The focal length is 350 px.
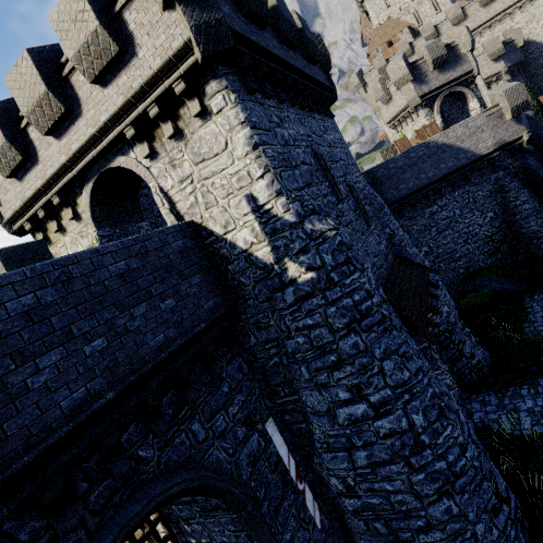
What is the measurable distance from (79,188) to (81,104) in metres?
2.72

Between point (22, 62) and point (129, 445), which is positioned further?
point (22, 62)

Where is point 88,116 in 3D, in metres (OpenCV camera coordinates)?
(-5.02, -4.28, 9.33)

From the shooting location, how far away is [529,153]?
73.5 ft

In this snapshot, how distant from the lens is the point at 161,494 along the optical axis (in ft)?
21.4

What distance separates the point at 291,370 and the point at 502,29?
47.9 meters

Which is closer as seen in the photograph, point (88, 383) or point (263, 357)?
point (88, 383)

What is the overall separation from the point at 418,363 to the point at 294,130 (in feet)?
24.4

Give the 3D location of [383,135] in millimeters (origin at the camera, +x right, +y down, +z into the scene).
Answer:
(16990, -20682, 51827)

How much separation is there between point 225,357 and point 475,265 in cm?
2049

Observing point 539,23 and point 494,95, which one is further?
point 539,23

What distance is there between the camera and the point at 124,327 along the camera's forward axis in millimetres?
6742

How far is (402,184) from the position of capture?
72.5ft

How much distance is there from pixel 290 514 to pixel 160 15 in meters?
12.5

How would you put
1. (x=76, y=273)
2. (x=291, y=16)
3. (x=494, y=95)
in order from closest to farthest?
(x=76, y=273) → (x=291, y=16) → (x=494, y=95)

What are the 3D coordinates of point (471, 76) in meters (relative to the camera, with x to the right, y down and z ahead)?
(15.36, -14.95, 25.90)

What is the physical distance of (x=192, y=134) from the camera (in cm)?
873

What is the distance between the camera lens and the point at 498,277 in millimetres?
21905

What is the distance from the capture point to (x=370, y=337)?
27.6 feet

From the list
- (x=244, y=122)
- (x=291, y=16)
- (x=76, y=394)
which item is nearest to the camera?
(x=76, y=394)

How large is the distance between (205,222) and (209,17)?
15.6 ft

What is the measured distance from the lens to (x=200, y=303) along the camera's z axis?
28.2 ft

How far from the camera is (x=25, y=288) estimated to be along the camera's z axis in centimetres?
556
